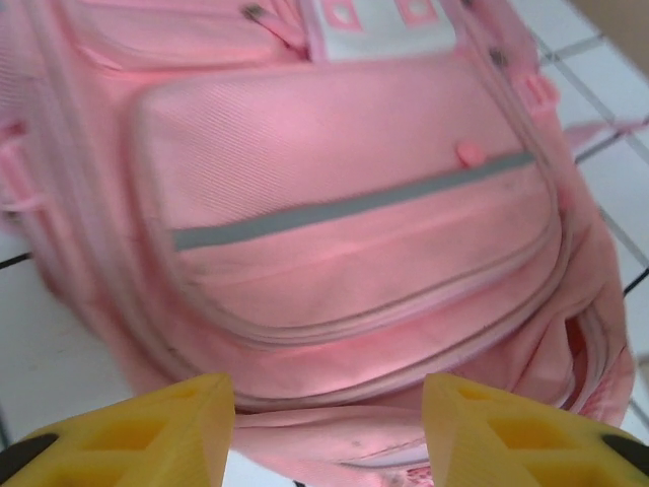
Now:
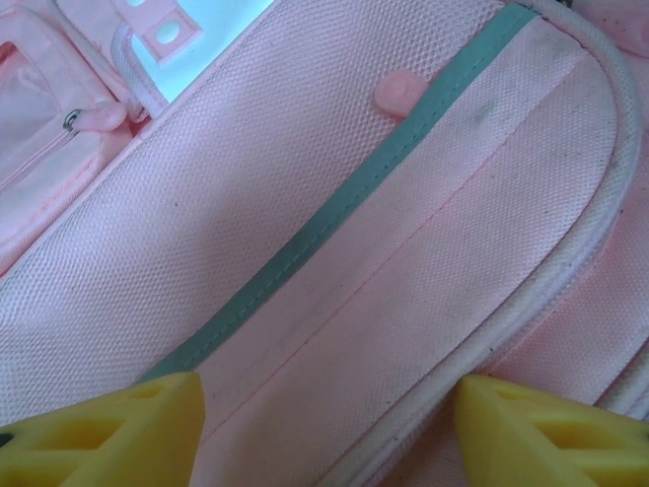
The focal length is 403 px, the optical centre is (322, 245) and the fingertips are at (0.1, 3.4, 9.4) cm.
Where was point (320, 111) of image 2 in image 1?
[423, 132]
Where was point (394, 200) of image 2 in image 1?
[460, 198]
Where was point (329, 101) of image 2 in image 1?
[431, 131]
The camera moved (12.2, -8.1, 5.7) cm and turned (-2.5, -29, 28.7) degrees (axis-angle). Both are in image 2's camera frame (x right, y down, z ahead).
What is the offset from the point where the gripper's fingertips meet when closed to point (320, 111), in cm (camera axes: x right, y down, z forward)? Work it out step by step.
In image 1: (423, 132)
Lens distortion: small
Without the rotation = (423, 132) rotated by (2.5, 29, -28.7) degrees = (586, -24)
Shift in x = 586 - 320 = 266 px
Pixels from centre = 586 - 322 = 264 px
Depth = (focal length × move right - pixels from centre × move ahead) / shift = (403 × 12.2 - 264 × 5.7) / 266 = (4916.6 - 1504.8) / 266 = 3411.8 / 266 = 12.8 cm
Right of the camera = (x - centre x) × depth / focal length = (320 - 322) × 12.8 / 403 = -0.1 cm
Down from the camera = (y - centre y) × depth / focal length = (111 - 245) × 12.8 / 403 = -4.3 cm
From the fingertips = (right, down, depth) - fingertips = (-0.1, -4.3, 12.8) - (0.1, 3.4, 9.4) = (-0.2, -7.7, 3.4) cm
Would closing now pinch that exact spot? no
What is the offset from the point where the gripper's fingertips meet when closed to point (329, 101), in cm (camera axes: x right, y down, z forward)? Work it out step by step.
In image 1: (431, 131)
Lens distortion: small
Without the rotation = (431, 131) rotated by (2.5, 29, -28.7) degrees = (597, -33)
Shift in x = 597 - 329 = 268 px
Pixels from centre = 597 - 322 = 275 px
Depth = (focal length × move right - pixels from centre × move ahead) / shift = (403 × 12.2 - 275 × 5.7) / 268 = (4916.6 - 1567.5) / 268 = 3349.1 / 268 = 12.5 cm
Right of the camera = (x - centre x) × depth / focal length = (329 - 322) × 12.5 / 403 = 0.2 cm
Down from the camera = (y - centre y) × depth / focal length = (101 - 245) × 12.5 / 403 = -4.5 cm
From the fingertips = (right, down, depth) - fingertips = (0.2, -4.5, 12.5) - (0.1, 3.4, 9.4) = (0.1, -7.9, 3.1) cm
Would closing now pinch that exact spot? no
